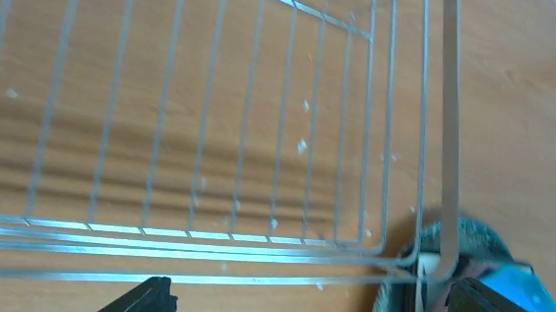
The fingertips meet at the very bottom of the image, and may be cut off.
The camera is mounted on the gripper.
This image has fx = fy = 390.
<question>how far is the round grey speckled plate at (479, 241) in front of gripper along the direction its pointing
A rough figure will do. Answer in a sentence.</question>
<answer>In the pointing direction, the distance still to close between the jaws and the round grey speckled plate is 298 mm.</answer>
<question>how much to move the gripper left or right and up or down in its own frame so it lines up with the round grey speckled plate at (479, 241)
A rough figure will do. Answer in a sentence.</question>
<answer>In the end effector's frame, pointing the fingers straight at the round grey speckled plate at (479, 241) calls for a shift of 197 mm right and 201 mm down.</answer>
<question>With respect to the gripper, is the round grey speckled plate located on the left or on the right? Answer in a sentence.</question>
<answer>Relative to the gripper, the round grey speckled plate is on the right.</answer>
